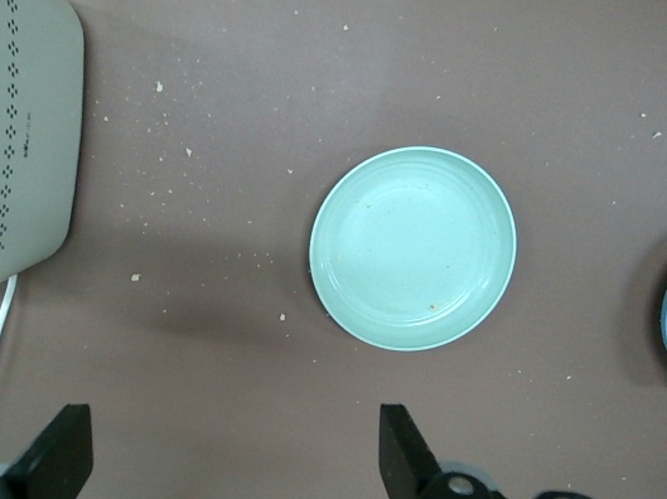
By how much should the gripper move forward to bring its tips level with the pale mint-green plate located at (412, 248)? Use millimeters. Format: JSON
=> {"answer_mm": 322}
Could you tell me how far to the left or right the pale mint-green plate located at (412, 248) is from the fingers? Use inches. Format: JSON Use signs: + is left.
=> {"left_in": -6.0}
